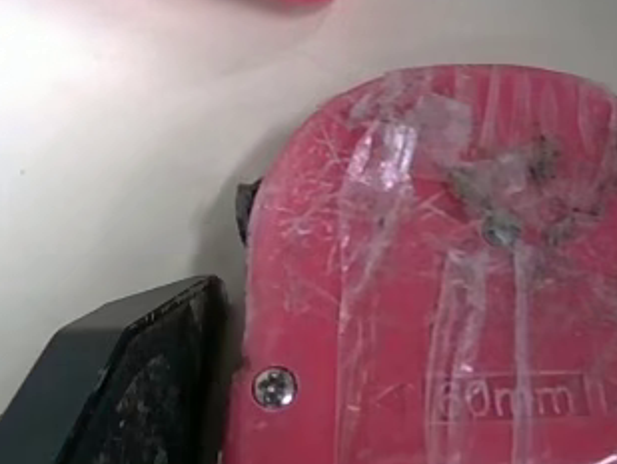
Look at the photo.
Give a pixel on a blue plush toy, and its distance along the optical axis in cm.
I don't see the blue plush toy anywhere in the frame.
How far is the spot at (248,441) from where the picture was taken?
7.9 cm
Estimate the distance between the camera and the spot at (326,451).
7.7 cm
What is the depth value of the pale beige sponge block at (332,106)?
I don't see a pale beige sponge block.
